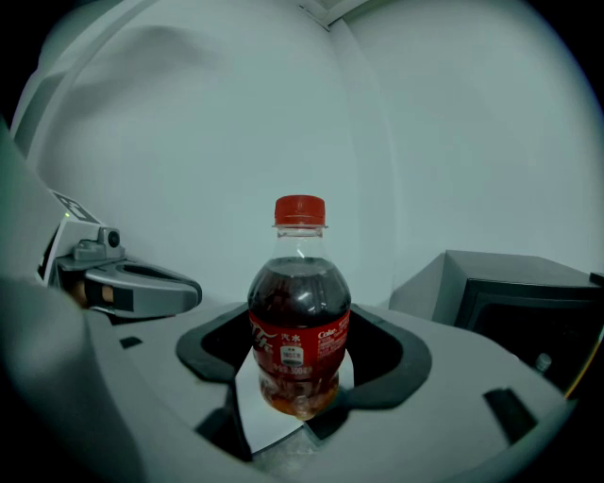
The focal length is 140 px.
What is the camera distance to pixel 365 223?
525mm

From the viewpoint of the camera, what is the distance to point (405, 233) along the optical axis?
0.459 metres

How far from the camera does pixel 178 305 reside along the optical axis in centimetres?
9.2

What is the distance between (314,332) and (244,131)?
354 millimetres

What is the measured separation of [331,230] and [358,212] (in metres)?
0.177

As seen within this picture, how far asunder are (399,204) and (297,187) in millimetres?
378

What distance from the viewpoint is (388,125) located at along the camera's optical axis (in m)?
0.431

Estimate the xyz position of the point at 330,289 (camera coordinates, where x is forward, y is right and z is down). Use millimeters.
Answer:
(64, 14, 24)

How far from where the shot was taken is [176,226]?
0.627ft

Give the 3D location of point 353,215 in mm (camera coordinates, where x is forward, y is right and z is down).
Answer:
(532, 200, -88)

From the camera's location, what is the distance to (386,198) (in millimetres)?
463

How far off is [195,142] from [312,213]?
28.2 centimetres

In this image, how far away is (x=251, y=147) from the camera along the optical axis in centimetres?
26.5

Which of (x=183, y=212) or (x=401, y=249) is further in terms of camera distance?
(x=401, y=249)

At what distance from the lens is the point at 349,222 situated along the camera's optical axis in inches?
20.35

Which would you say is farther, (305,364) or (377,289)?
(377,289)

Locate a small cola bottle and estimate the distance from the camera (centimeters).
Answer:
(299,311), 5.6 centimeters
